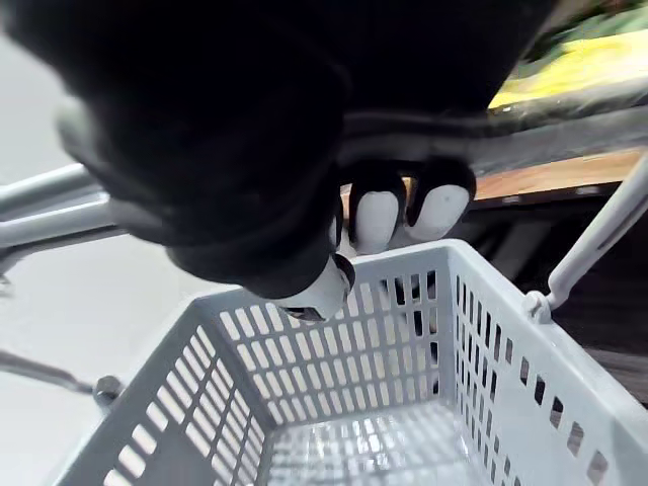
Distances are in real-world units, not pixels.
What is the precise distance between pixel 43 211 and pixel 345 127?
4.49 inches

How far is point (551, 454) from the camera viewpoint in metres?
0.153

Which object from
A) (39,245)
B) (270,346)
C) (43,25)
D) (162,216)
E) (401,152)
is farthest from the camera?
(270,346)

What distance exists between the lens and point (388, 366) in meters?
0.347

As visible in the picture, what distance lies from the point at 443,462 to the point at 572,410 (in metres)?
0.213

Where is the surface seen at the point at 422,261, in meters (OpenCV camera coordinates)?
(0.100, 0.006, 0.287)

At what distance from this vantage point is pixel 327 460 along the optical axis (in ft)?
1.035

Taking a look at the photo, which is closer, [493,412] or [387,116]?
[387,116]

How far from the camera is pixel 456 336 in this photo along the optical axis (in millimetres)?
312

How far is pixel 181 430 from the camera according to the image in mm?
245

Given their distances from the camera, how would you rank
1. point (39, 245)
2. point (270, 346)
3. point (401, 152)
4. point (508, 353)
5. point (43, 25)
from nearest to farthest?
point (43, 25), point (401, 152), point (39, 245), point (508, 353), point (270, 346)

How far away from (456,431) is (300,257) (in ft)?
1.053

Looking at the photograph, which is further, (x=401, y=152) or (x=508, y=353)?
(x=508, y=353)

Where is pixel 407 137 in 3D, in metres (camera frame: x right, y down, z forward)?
(0.025, -0.032, 0.082)

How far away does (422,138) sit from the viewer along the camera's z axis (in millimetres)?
83

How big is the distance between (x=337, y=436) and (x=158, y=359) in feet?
0.690

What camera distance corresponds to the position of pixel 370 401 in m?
0.349

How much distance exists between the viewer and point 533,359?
15.8cm

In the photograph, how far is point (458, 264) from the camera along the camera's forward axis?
0.824ft

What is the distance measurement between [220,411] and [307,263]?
276mm

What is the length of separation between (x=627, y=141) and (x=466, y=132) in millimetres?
44

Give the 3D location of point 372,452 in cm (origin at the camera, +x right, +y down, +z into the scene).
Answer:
(5.8, 20.2, 31.4)
